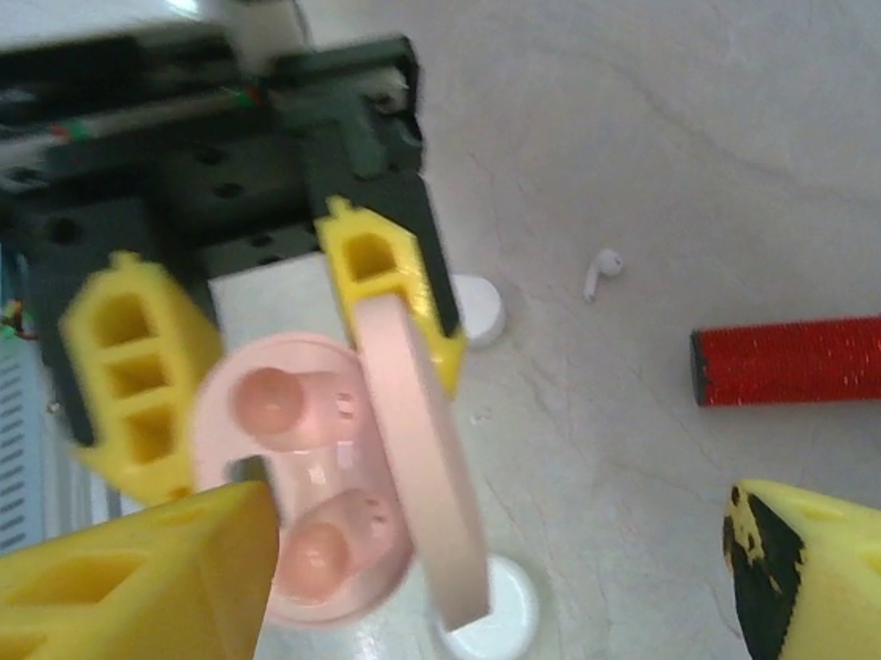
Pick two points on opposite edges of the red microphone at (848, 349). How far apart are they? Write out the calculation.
True size ~ 3.8 cm
Edges: (847, 320), (851, 401)
Size in pixels = sqrt((851 - 847)**2 + (401 - 320)**2) = 81 px
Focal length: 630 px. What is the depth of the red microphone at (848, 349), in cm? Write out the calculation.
Distance from the camera = focal length * true size / size in pixels = 630 * 3.8 / 81 = 29.6 cm
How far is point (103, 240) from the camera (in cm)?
12.6
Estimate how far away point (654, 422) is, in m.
0.328
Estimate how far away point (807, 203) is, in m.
0.363
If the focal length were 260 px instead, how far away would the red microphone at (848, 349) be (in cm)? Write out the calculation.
Distance from the camera = focal length * true size / size in pixels = 260 * 3.8 / 81 = 12.2 cm
